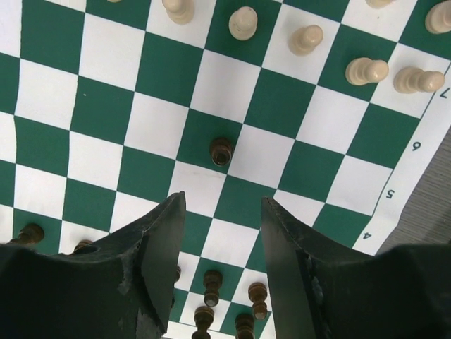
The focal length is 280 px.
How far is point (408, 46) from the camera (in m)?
0.165
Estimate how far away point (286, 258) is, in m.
0.088
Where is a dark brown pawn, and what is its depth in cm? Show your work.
Location: (212, 277)
Edges: (212, 270), (212, 306)
Size in the image = 306 - 270 = 36 px
Actual size: about 2.7 cm
Depth = focal length * actual size / size in the image = 280 * 2.7 / 36 = 21.0 cm
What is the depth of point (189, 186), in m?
0.198
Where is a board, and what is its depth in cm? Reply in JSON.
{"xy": [118, 95], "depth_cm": 17.8}
